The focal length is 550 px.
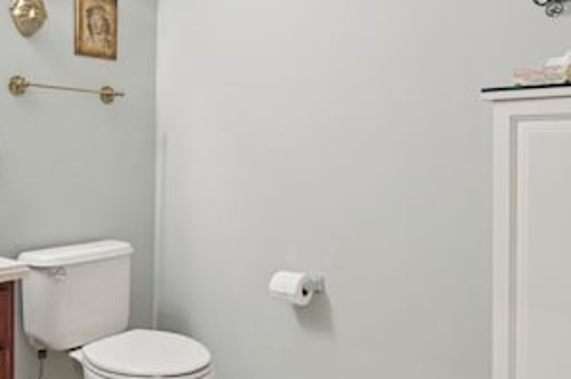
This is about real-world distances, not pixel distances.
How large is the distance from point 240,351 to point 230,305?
197 millimetres

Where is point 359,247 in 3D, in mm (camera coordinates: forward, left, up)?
(2058, -264, -210)

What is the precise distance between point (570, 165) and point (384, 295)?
87 cm

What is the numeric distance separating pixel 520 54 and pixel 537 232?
626 mm

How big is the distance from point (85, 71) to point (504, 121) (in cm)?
172

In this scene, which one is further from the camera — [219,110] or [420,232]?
[219,110]

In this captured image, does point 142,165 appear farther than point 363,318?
Yes

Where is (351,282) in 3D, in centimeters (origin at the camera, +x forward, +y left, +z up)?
(208, -24, -34)

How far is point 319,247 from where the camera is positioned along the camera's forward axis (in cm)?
217

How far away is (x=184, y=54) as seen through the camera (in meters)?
2.52

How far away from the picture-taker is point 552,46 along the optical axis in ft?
5.44

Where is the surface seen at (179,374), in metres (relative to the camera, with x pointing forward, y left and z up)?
(1.80, 0.35, -0.59)

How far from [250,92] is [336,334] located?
1.03 meters

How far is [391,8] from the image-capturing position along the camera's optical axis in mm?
1932

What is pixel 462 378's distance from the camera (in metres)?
1.85

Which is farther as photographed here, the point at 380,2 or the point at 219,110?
the point at 219,110

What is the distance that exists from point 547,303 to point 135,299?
6.06 feet

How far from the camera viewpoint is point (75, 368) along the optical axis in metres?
2.37

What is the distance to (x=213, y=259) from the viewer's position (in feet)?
8.15

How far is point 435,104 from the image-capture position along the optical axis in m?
1.86

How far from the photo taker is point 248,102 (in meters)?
2.32
